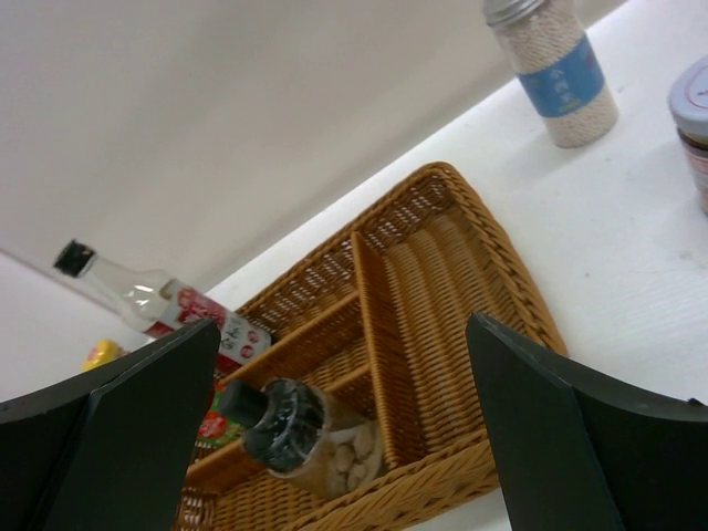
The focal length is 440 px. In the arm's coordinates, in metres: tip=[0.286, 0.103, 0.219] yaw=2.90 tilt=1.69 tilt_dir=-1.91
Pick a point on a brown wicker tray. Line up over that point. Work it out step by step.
Brown wicker tray: at (367, 315)
Going straight down, the gripper lands at: (576, 496)
Error right in the image ≈ -0.094 m
Error up in the image ≈ 0.153 m
Image right, in the arm's axes = (cos(yaw), sin(yaw)) = (cos(2.90), sin(2.90)) = (-0.971, 0.239)
Image up, in the arm's axes = (-sin(yaw), cos(yaw)) = (-0.239, -0.971)
Move = error right * image right + error up * image up = -0.094 * (-0.971, 0.239) + 0.153 * (-0.239, -0.971) = (0.055, -0.171) m
Goal = tip + move = (0.286, 0.103) + (0.055, -0.171) = (0.341, -0.068) m
Length of the move = sqrt(0.055^2 + (-0.171)^2) = 0.180 m
Already lined up (within 0.02 m)? 0.180 >= 0.02, so no
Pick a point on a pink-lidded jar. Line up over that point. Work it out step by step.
Pink-lidded jar: at (689, 91)
Going straight down, the gripper lands at: (576, 496)
Error right in the image ≈ 0.163 m
Error up in the image ≈ 0.144 m
Image right, in the arm's axes = (cos(yaw), sin(yaw)) = (cos(2.90), sin(2.90)) = (-0.971, 0.239)
Image up, in the arm's axes = (-sin(yaw), cos(yaw)) = (-0.239, -0.971)
Move = error right * image right + error up * image up = 0.163 * (-0.971, 0.239) + 0.144 * (-0.239, -0.971) = (-0.193, -0.101) m
Goal = tip + move = (0.286, 0.103) + (-0.193, -0.101) = (0.093, 0.002) m
Length of the move = sqrt((-0.193)^2 + (-0.101)^2) = 0.218 m
Already lined up (within 0.02 m)? 0.218 >= 0.02, so no
